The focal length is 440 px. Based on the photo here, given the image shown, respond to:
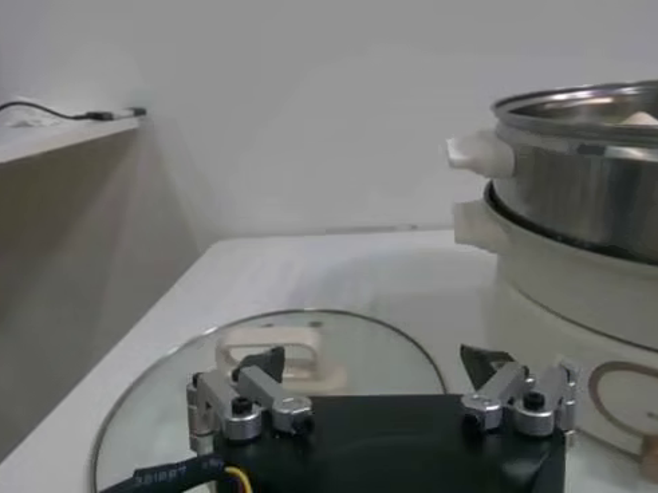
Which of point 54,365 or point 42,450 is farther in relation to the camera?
point 54,365

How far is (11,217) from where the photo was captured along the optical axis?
0.821 meters

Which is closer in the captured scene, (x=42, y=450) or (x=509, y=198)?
(x=509, y=198)

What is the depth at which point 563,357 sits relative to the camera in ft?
0.969

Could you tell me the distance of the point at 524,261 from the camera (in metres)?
0.308

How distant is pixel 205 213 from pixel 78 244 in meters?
0.260

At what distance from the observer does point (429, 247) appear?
25.90 inches

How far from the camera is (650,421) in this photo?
0.848 ft

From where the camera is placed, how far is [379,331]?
45.3 cm

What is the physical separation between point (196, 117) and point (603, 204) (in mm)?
614

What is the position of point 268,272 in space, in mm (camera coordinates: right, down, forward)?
(-85, 37, 630)

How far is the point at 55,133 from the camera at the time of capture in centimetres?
54.7

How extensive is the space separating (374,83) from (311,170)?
6.47 inches

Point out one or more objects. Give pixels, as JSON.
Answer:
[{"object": "lid", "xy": [322, 335]}]

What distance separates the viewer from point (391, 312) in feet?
1.628

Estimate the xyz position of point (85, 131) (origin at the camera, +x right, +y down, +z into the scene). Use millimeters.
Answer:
(-315, -148, 585)

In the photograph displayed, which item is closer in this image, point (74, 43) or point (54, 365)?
point (74, 43)

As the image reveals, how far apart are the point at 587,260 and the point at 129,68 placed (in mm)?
687
